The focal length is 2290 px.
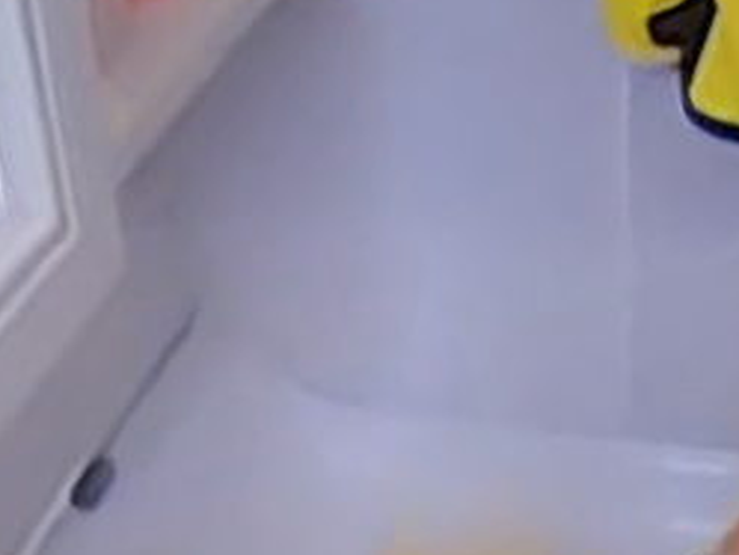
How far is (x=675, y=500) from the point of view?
3.447 feet

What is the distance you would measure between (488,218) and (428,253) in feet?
0.106

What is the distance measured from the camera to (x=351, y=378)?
1.101 meters

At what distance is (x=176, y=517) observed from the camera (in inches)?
41.58

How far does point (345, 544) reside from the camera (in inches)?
43.86

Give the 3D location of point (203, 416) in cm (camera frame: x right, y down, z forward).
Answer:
(-7.6, 6.4, 106.2)

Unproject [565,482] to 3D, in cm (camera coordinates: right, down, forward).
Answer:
(9.1, 9.5, 105.6)

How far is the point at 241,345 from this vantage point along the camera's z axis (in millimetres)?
1059

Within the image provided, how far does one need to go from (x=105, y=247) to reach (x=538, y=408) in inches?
20.93

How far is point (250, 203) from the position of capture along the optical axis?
99.0cm

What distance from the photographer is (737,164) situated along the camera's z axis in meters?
0.963

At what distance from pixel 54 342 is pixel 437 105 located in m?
0.413

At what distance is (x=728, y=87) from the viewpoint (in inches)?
34.86

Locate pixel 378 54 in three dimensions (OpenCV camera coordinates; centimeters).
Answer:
(0.4, -9.3, 96.1)

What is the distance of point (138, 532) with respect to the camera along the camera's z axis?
3.422 ft

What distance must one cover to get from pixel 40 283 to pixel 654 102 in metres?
0.413
